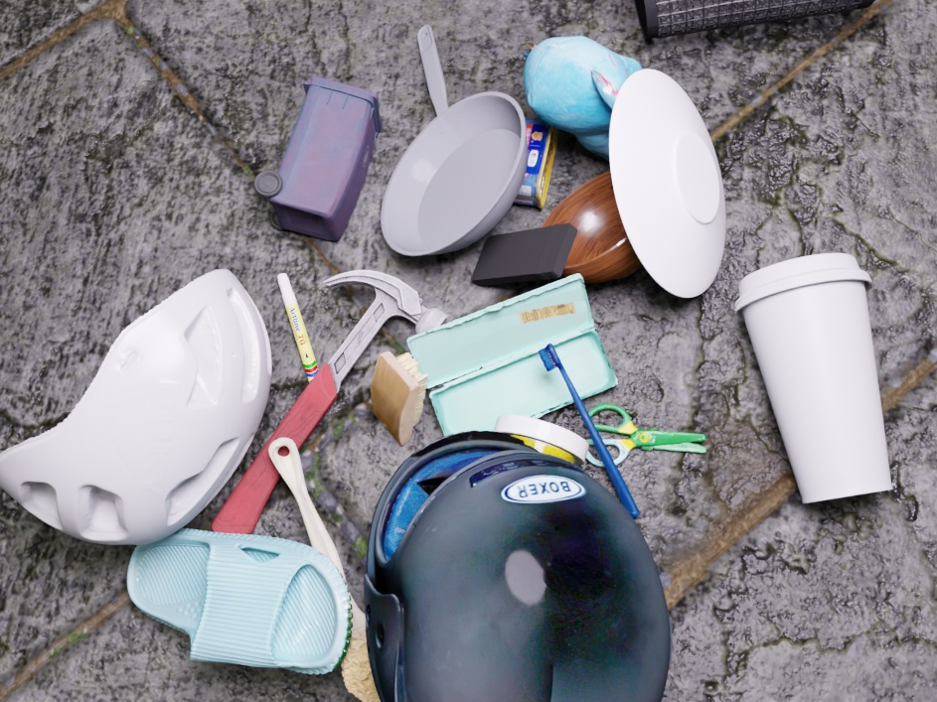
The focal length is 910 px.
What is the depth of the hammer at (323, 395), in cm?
94.1
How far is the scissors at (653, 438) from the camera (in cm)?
91.8
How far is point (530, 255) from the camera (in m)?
0.944
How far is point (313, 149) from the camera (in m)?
0.967
